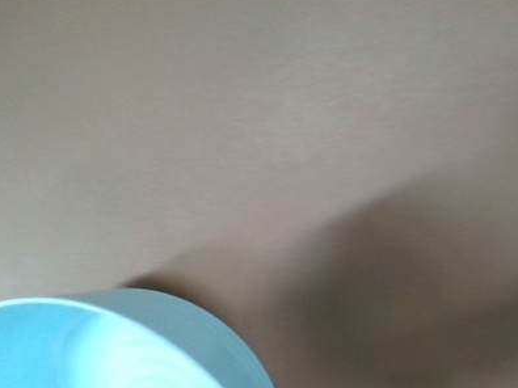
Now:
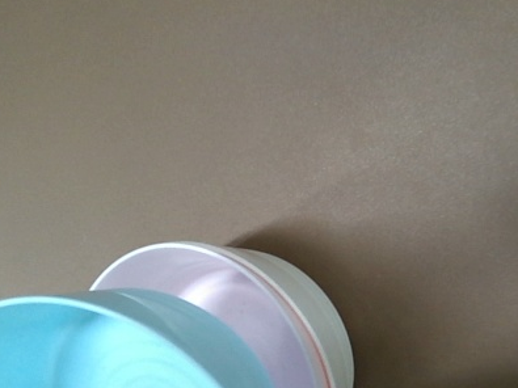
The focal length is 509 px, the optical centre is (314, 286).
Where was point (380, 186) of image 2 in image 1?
[219, 257]
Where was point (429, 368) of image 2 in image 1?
hidden
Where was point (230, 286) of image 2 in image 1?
hidden
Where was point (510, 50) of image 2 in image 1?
[286, 181]
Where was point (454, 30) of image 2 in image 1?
[253, 164]
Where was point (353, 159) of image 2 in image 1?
[201, 237]
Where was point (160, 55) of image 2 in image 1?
[67, 150]
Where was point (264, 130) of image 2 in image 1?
[143, 211]
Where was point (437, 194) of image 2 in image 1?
[253, 265]
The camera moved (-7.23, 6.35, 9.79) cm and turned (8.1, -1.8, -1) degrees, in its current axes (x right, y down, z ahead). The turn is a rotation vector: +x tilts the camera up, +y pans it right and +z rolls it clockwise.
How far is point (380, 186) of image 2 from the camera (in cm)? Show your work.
In image 1: (219, 257)
Lens distortion: small
Without the rotation = (219, 257) rotated by (-8.1, 1.8, 1) degrees = (235, 328)
Parallax in x = 235 − 380 = -145 px
Pixels from centre = 235 − 314 = -79 px
Depth = (focal length × move right − pixels from centre × move ahead) ÷ parallax = (509 × (-7.23) − (-79) × 9.79) ÷ (-145) = (-3680.07 − (-773.41)) ÷ (-145) = -2906.66 ÷ (-145) = 20.0 cm
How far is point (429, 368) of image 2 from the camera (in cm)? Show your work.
In image 1: hidden, so can't triangulate
Depth ≈ 20.9 cm
